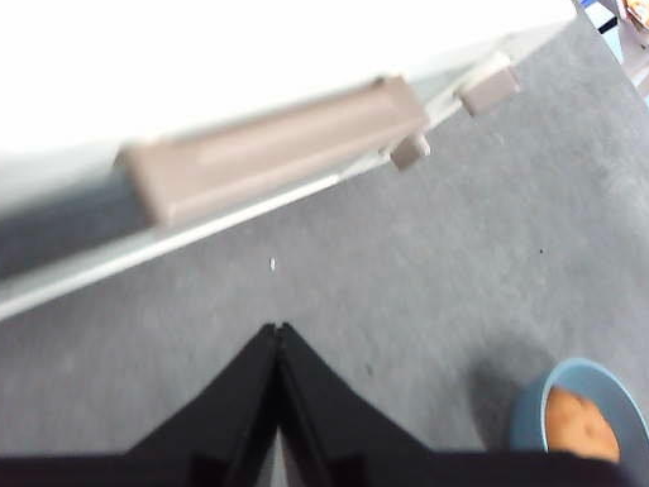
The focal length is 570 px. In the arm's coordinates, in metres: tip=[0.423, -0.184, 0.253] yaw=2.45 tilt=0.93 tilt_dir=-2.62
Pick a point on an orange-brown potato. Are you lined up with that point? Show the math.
Orange-brown potato: pixel (582, 425)
Where the gripper would land if lowered vertically: (95, 470)
Offset right in the picture ≈ 0.323 m
Offset up in the picture ≈ 0.036 m
Picture right, in the arm's axes = (cos(yaw), sin(yaw)) = (cos(2.45), sin(2.45)) = (-0.770, 0.638)
Picture up, in the arm's axes = (-sin(yaw), cos(yaw)) = (-0.638, -0.770)
Move = offset right × picture right + offset up × picture up = 0.323 × (-0.770, 0.638) + 0.036 × (-0.638, -0.770) = (-0.272, 0.178) m
Target = tip + move = (0.423, -0.184) + (-0.272, 0.178) = (0.151, -0.006) m
Length of the move = √((-0.272)² + 0.178²) = 0.325 m
Lined up (within 0.02 m)? 0.325 ≥ 0.02, so no
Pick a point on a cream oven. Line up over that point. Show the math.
Cream oven: pixel (180, 49)
Where the gripper would land if lowered vertically: (95, 470)
Offset right in the picture ≈ -0.023 m, after correcting for the viewing angle (in raw pixels, the point is right of the landing spot)
Offset up in the picture ≈ 0.104 m
Picture right, in the arm's axes = (cos(yaw), sin(yaw)) = (cos(2.45), sin(2.45)) = (-0.770, 0.638)
Picture up, in the arm's axes = (-sin(yaw), cos(yaw)) = (-0.638, -0.770)
Move = offset right × picture right + offset up × picture up = -0.023 × (-0.770, 0.638) + 0.104 × (-0.638, -0.770) = (-0.049, -0.095) m
Target = tip + move = (0.423, -0.184) + (-0.049, -0.095) = (0.374, -0.279) m
Length of the move = √((-0.049)² + (-0.095)²) = 0.107 m
Lined up before moving (within 0.02 m)? 0.107 ≥ 0.02, so no
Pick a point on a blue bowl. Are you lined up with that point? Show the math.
Blue bowl: pixel (526, 404)
Where the gripper would land if lowered vertically: (95, 470)
Offset right in the picture ≈ 0.292 m
Offset up in the picture ≈ 0.052 m
Picture right, in the arm's axes = (cos(yaw), sin(yaw)) = (cos(2.45), sin(2.45)) = (-0.770, 0.638)
Picture up, in the arm's axes = (-sin(yaw), cos(yaw)) = (-0.638, -0.770)
Move = offset right × picture right + offset up × picture up = 0.292 × (-0.770, 0.638) + 0.052 × (-0.638, -0.770) = (-0.258, 0.146) m
Target = tip + move = (0.423, -0.184) + (-0.258, 0.146) = (0.165, -0.038) m
Length of the move = √((-0.258)² + 0.146²) = 0.296 m
Lined up (within 0.02 m)? 0.296 ≥ 0.02, so no
